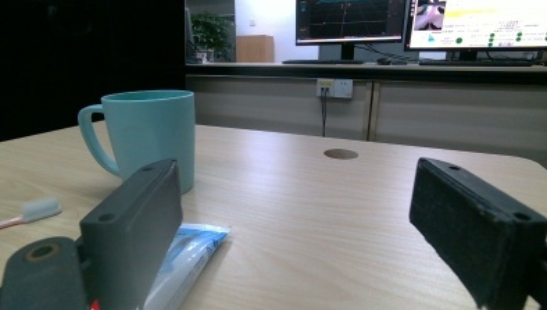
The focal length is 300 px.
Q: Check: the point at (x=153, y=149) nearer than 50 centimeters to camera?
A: Yes
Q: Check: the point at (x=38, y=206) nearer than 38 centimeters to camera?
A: Yes
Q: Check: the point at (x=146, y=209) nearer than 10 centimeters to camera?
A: Yes
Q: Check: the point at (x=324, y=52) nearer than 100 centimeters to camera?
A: No
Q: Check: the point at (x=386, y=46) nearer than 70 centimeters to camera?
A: No
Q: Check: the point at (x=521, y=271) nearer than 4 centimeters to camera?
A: No
